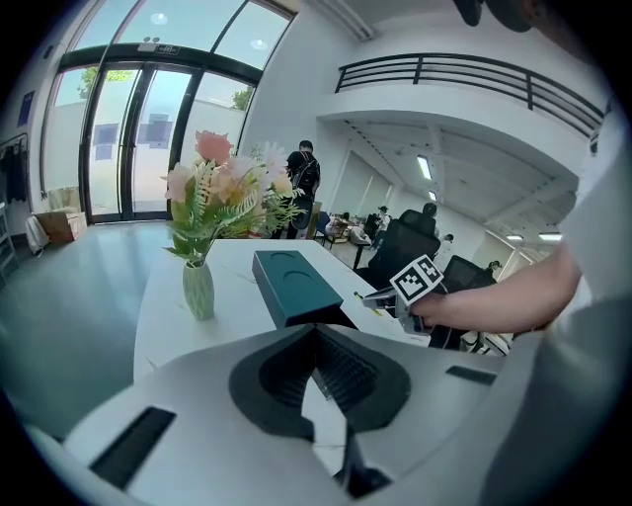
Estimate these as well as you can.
Prompt: The surface at <384, 266> — depth?
A: 74.8 centimeters
B: 135.3 centimeters
Response: B

Prompt: 71 centimeters: is the box at <294, 286> farther than that from the camera?
A: No
B: Yes
Response: A

Prompt: Of the surface at <259, 283> and the surface at <220, 337>, which lies nearer to the camera?
A: the surface at <259, 283>
B: the surface at <220, 337>
Response: B

